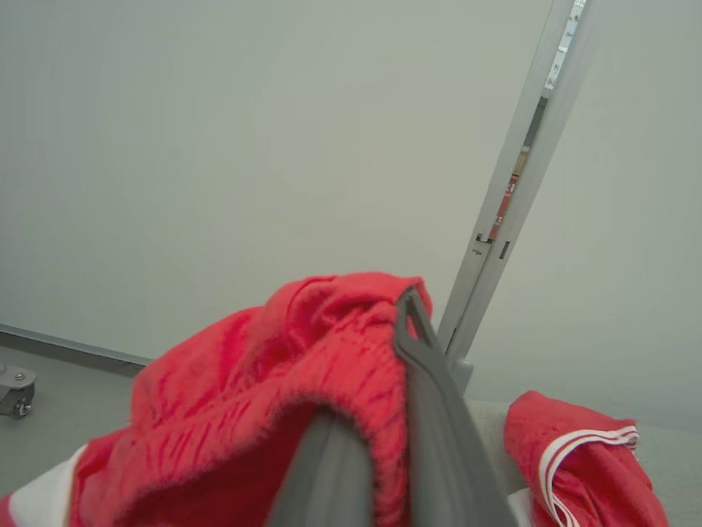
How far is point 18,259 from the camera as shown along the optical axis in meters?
0.714

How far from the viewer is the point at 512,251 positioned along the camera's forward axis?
64.4 centimetres

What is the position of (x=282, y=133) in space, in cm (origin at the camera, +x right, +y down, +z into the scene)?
(-11.1, -21.3, 59.6)

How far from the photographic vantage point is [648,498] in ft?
0.802

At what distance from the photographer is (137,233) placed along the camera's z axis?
67.8cm

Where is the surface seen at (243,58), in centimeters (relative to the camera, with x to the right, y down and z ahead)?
(-16.5, -31.5, 55.8)

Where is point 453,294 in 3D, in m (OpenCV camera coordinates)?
(0.198, 0.060, 0.683)

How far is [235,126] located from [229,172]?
0.247ft

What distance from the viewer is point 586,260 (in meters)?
0.637

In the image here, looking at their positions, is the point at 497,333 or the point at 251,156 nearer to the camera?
the point at 251,156

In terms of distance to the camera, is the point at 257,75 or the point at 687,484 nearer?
the point at 687,484

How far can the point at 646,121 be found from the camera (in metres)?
0.541

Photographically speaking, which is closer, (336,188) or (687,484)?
(687,484)

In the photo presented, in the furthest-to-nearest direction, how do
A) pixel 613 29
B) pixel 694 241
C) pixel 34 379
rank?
1. pixel 34 379
2. pixel 694 241
3. pixel 613 29

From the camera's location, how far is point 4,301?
2.466 ft

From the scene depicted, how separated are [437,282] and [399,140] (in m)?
0.268

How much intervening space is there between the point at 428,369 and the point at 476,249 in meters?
0.617

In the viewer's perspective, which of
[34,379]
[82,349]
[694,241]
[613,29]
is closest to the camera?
[613,29]

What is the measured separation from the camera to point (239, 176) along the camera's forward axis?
62.8 cm

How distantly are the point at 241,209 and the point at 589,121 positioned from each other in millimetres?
605

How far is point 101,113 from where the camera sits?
603 millimetres

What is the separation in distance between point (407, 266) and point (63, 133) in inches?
24.80

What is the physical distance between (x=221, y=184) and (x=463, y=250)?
1.454 ft
